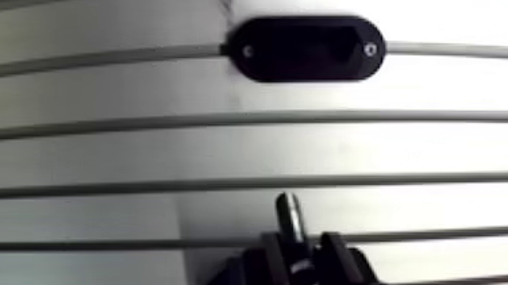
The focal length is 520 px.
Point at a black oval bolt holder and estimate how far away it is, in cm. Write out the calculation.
Pixel: (304, 47)
Edges: (220, 49), (387, 49)
Apparent size = 387 - 220 = 167 px
Real size: about 11.3 cm
Depth = focal length * real size / apparent size = 520 * 11.3 / 167 = 35.2 cm
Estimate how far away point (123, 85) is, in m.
0.356
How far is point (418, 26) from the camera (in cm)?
32.5
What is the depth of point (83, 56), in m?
0.353
